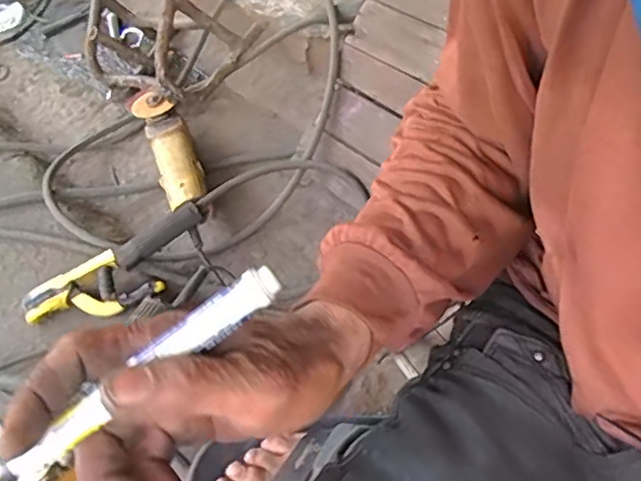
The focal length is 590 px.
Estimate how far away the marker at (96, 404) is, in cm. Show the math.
Edges: (8, 479), (274, 274)
Actual size across the view ≈ 13.4 cm
Size in pixels = √((274 - 8)² + (479 - 274)²) = 336 px
Depth = focal length · actual size / size in pixels = 590 · 13.4 / 336 = 23.5 cm
